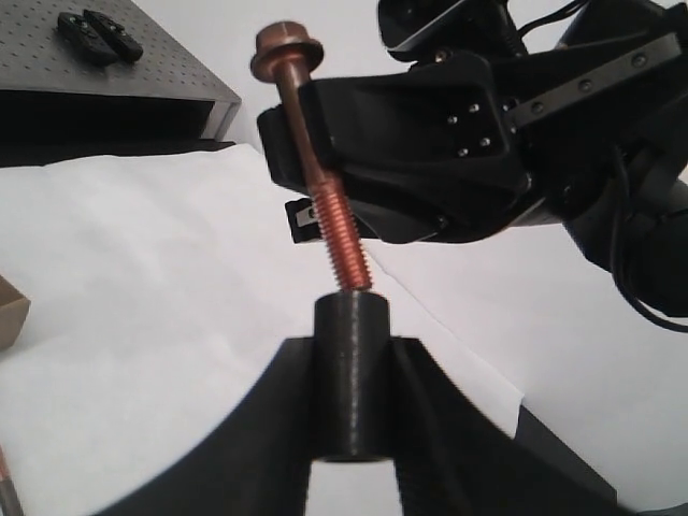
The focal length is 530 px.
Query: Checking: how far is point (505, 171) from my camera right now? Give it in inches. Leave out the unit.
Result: 6.1
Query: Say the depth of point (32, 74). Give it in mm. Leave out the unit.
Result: 562
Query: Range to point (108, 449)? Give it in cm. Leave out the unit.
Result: 36.8
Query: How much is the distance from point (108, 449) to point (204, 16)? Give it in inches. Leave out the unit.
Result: 27.0
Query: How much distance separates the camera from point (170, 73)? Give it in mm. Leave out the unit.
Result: 764
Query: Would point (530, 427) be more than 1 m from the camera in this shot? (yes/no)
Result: No
